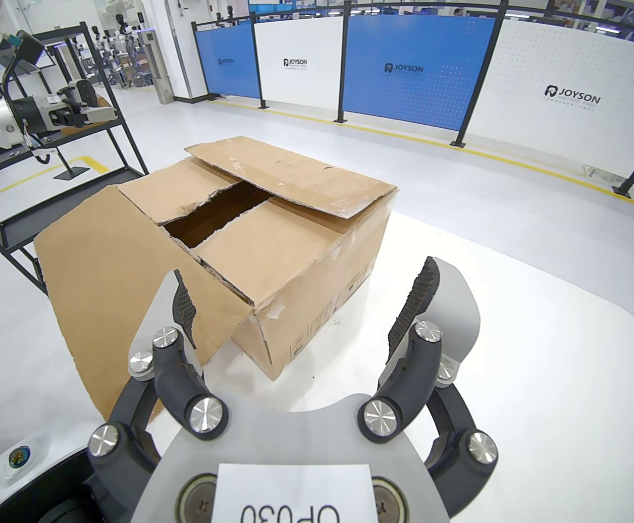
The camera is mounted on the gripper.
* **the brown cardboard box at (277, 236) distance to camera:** 241 mm
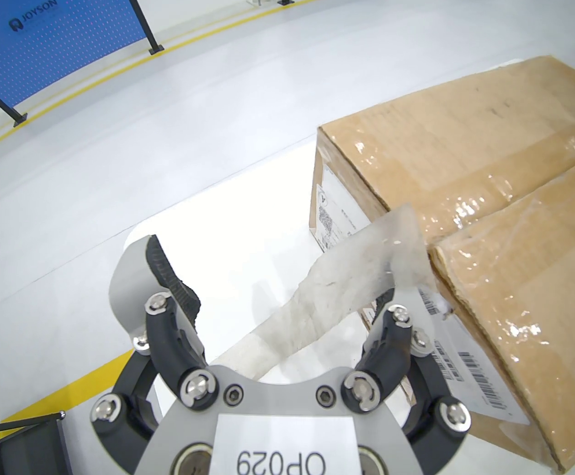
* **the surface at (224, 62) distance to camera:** 1710 mm
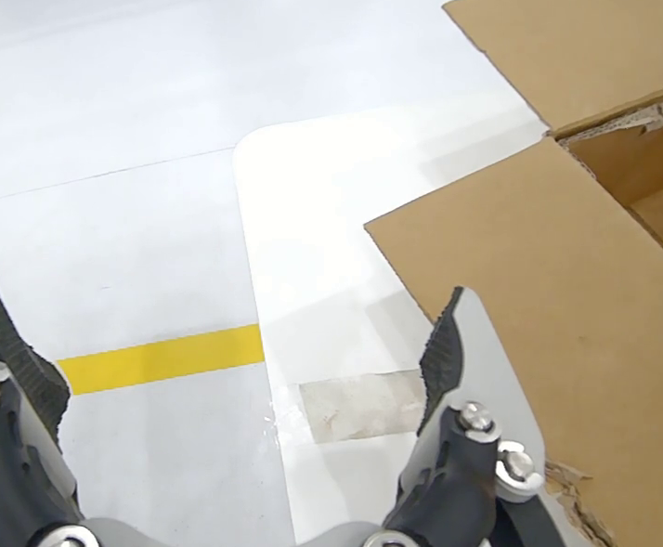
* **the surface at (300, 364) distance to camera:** 365 mm
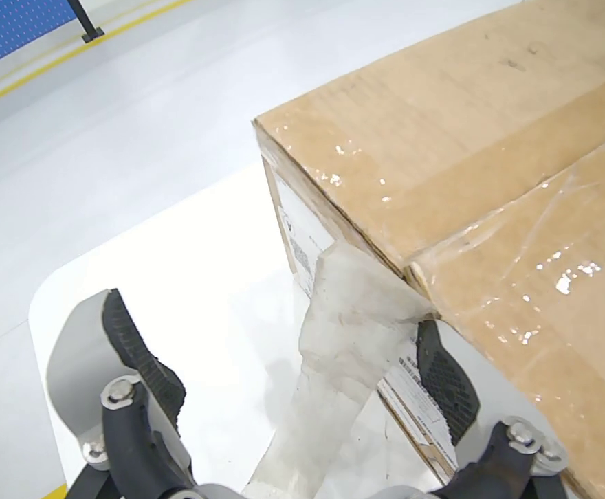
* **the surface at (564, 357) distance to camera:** 106 mm
